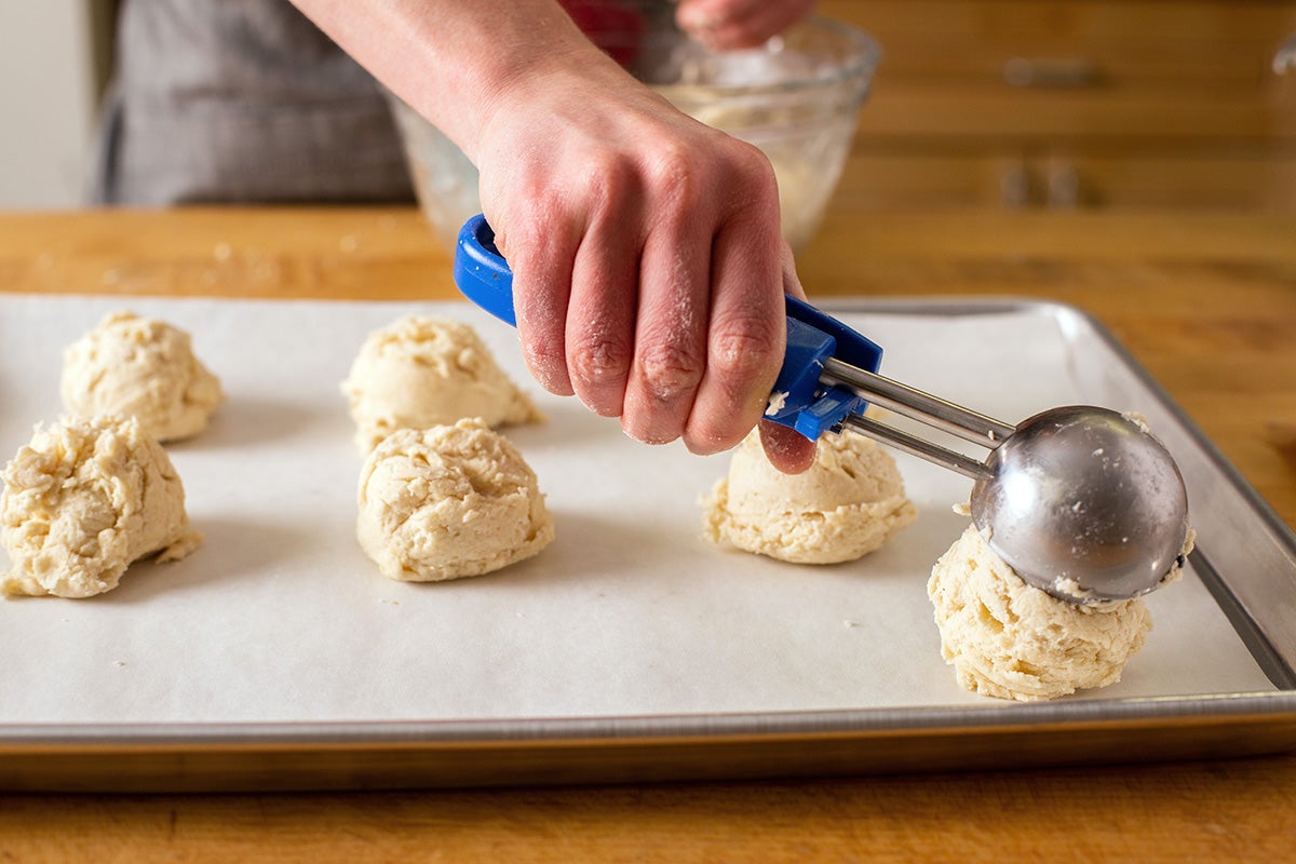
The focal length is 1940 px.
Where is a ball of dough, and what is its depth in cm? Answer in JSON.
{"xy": [1025, 629], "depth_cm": 54.3}
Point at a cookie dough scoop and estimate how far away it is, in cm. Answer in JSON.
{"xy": [1030, 470], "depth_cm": 52.6}
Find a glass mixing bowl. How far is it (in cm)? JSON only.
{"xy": [715, 95], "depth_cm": 76.9}
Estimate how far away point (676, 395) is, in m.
0.52
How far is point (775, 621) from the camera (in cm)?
59.7
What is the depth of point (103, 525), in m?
0.60
